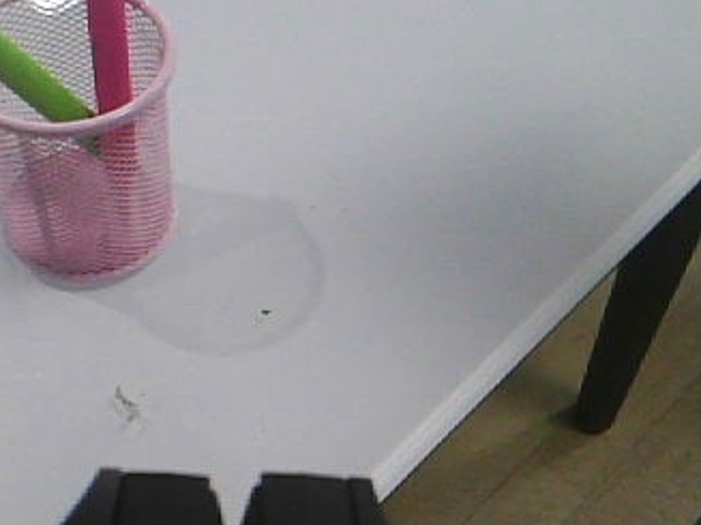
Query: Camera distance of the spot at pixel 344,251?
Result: 48.8 cm.
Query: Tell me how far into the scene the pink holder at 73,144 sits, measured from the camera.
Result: 39.5 cm.
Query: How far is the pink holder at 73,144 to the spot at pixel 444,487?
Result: 97.6 cm.
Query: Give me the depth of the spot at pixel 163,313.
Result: 45.6 cm.
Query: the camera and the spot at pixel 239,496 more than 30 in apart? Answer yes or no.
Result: No.
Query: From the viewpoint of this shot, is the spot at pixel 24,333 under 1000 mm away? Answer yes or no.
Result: Yes.
